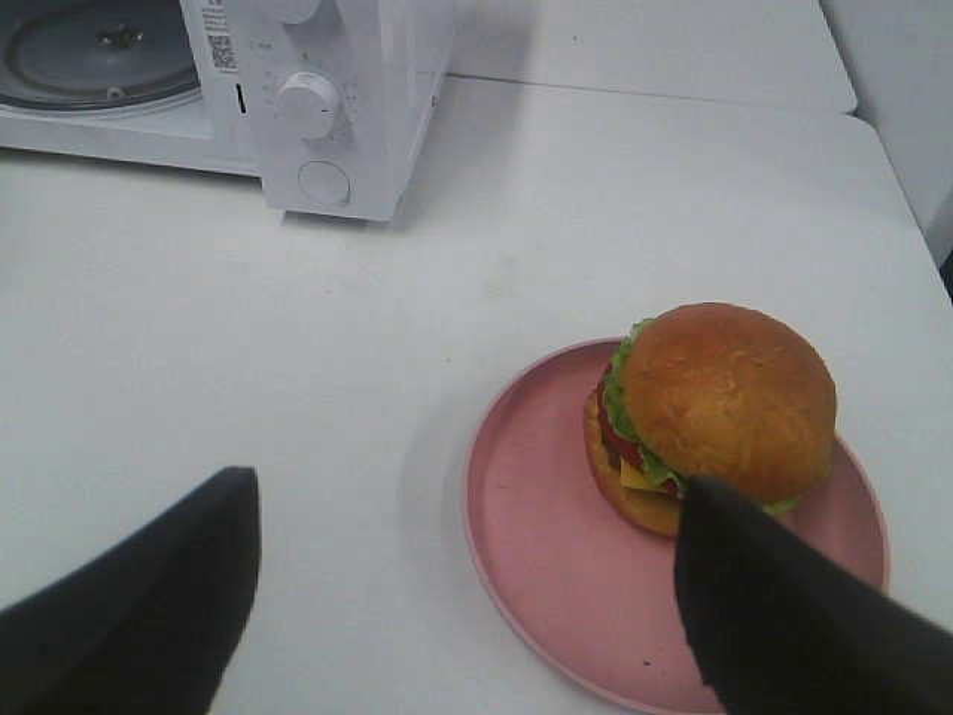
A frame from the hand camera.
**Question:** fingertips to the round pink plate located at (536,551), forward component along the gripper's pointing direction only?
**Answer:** 20.4 cm

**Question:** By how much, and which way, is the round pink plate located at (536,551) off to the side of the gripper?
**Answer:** Right 3.4 cm

